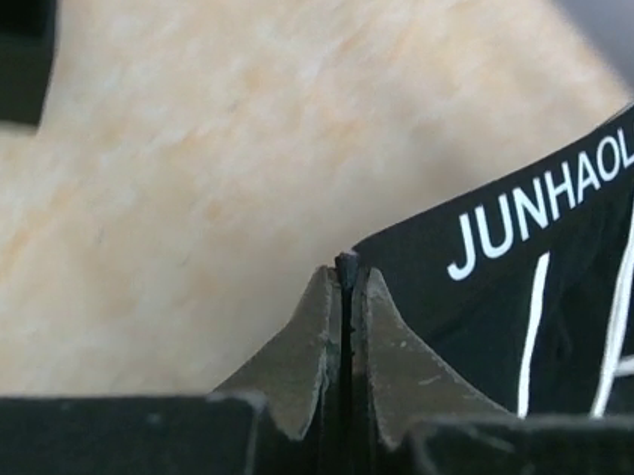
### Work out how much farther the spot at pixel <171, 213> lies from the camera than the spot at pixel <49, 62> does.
73 mm.

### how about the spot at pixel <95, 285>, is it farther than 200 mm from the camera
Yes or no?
Yes.

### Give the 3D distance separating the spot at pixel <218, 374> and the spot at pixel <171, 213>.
100 mm.

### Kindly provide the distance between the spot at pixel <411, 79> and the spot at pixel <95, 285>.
318 mm.

